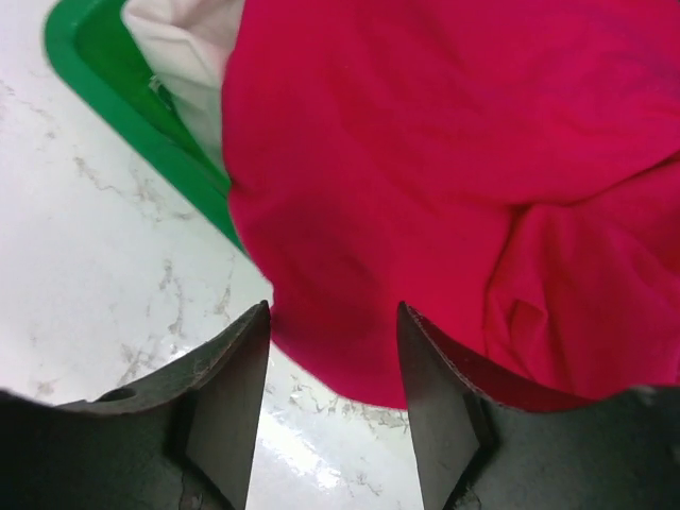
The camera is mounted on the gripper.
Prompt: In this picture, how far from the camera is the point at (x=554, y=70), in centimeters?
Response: That's 18.0 centimeters.

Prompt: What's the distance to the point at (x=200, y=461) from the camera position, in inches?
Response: Roughly 2.9 inches from the viewpoint.

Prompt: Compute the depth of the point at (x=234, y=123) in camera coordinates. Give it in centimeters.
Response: Close to 16.2 centimeters.

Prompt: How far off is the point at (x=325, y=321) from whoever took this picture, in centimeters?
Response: Close to 15.0 centimeters.

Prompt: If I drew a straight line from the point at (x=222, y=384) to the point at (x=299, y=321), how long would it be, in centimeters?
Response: The distance is about 6.4 centimeters.

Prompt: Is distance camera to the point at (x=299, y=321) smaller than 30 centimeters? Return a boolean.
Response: True

